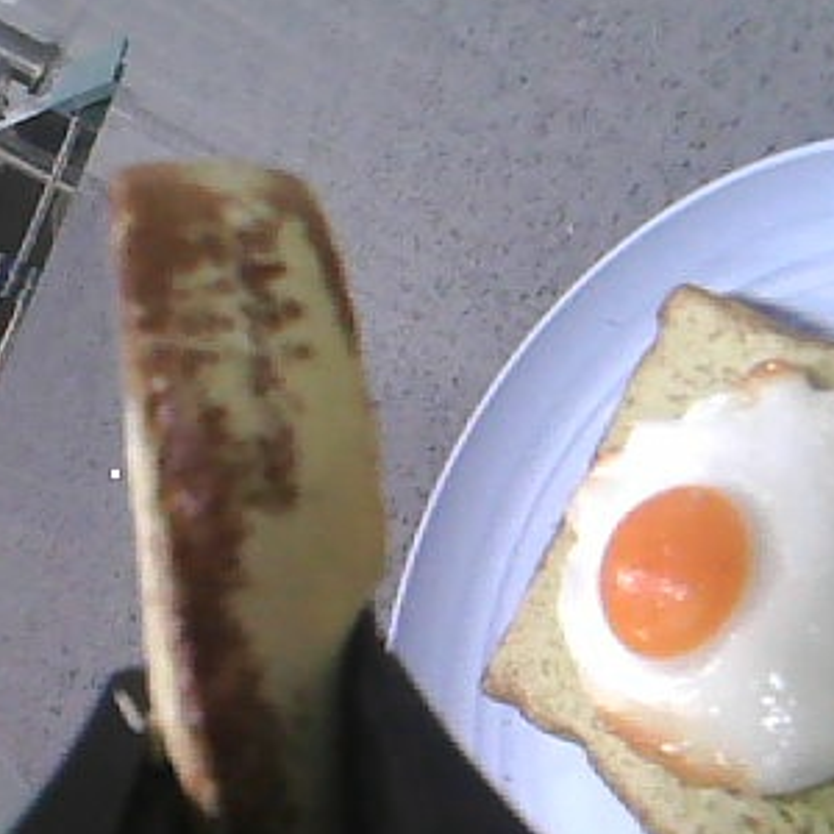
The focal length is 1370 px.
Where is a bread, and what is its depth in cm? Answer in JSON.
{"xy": [251, 423], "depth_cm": 10.0}
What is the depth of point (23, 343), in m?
0.968
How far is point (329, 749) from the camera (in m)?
0.100
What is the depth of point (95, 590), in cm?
66.7
